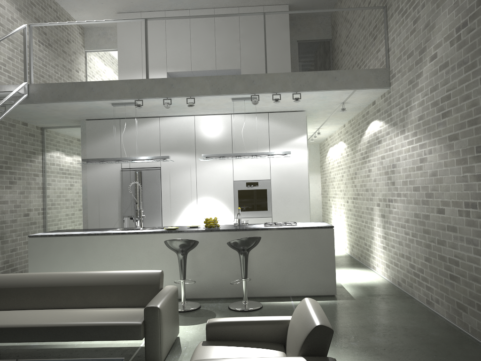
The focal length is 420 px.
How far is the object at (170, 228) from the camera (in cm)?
614.5
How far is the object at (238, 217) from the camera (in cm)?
651.2
